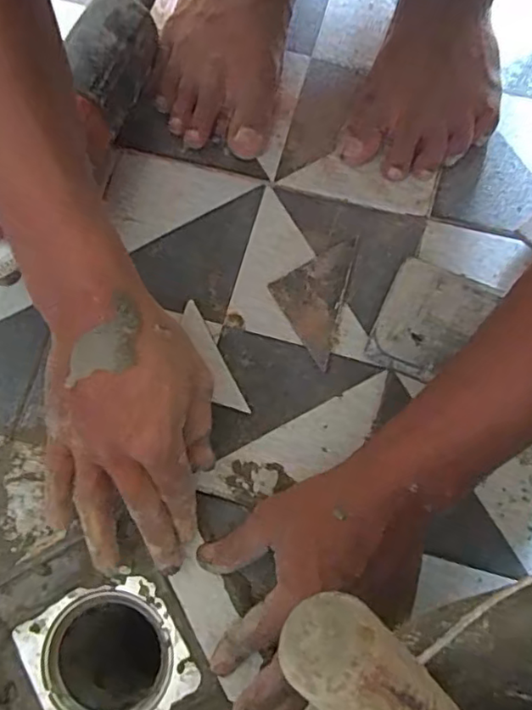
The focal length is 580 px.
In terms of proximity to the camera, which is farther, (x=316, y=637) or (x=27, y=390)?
(x=27, y=390)

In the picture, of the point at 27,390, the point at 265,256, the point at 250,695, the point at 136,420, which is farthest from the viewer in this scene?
the point at 265,256

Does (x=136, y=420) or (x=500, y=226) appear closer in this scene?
(x=136, y=420)

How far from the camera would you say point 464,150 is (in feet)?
1.607

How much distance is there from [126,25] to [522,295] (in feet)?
1.140

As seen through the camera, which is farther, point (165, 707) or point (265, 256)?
point (265, 256)

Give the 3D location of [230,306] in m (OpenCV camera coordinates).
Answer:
(-0.028, -0.035, 0.444)

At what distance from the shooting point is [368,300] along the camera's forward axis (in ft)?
1.480

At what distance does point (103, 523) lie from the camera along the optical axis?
33.0cm

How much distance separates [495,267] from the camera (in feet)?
1.530

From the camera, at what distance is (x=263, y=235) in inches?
18.29

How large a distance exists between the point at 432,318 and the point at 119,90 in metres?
0.282

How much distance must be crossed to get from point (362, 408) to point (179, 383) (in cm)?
16.0

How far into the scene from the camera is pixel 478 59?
1.594ft

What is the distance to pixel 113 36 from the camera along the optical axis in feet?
1.468

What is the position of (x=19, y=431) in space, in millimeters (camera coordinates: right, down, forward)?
(-179, 55, 402)

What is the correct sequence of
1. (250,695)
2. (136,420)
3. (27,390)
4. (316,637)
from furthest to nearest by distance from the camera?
(27,390), (250,695), (136,420), (316,637)

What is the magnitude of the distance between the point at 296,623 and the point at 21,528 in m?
0.291

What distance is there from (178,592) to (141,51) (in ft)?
1.314

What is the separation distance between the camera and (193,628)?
1.197 feet

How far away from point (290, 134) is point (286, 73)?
6.2cm

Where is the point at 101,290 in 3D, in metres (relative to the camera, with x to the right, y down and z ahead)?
(-0.085, -0.033, 0.298)

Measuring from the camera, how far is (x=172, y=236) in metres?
0.455
